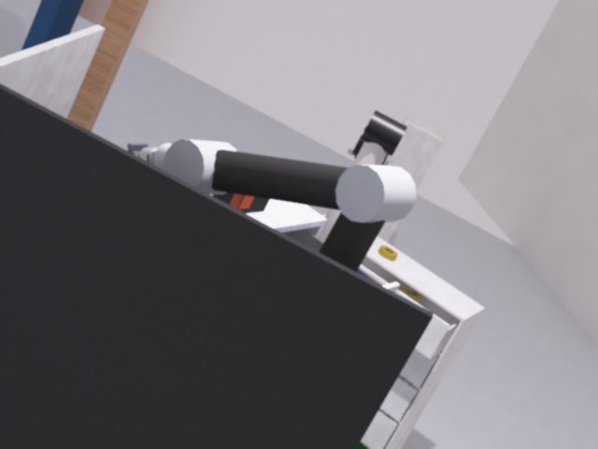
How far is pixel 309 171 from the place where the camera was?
1985 millimetres

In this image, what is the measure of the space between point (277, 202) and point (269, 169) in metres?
0.612

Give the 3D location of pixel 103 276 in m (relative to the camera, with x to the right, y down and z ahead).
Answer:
(-0.330, 0.087, 1.956)

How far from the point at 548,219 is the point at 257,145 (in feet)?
5.905

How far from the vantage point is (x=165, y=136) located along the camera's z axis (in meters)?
5.874

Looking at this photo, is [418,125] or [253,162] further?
[418,125]

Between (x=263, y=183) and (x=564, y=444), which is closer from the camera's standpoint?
(x=263, y=183)

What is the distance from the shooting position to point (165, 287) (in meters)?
1.943

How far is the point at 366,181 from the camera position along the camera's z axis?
192.5cm

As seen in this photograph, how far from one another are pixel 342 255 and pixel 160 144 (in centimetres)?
384.4

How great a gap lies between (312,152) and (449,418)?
2.693 m

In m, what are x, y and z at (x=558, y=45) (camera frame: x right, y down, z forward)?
(1.640, -1.132, 7.337)

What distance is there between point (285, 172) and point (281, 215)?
56.3 cm

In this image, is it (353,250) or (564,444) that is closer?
(353,250)

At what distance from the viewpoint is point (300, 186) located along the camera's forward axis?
1.984 meters

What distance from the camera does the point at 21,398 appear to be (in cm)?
204.8

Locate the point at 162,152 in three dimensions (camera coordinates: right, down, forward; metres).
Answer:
(-0.254, -0.133, 2.156)

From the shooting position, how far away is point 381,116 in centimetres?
264.2

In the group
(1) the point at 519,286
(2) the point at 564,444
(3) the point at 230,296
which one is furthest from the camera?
(1) the point at 519,286

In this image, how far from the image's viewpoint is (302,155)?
668.8 centimetres

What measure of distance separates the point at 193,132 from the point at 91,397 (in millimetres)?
4195

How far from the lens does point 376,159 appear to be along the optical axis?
8.713 feet

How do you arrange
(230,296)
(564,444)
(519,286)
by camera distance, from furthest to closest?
1. (519,286)
2. (564,444)
3. (230,296)
